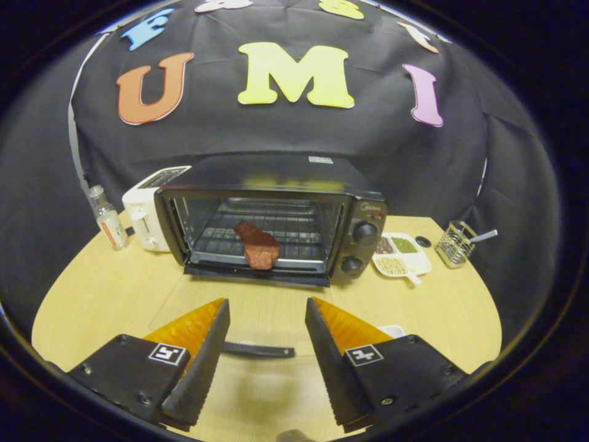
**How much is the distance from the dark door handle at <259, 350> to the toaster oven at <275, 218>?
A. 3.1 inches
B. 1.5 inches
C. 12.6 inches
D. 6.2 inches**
C. 12.6 inches

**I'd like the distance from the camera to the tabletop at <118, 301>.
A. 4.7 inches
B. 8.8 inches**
B. 8.8 inches

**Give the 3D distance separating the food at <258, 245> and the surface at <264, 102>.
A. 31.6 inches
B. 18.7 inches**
B. 18.7 inches

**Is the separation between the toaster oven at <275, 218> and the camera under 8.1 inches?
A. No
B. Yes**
A. No

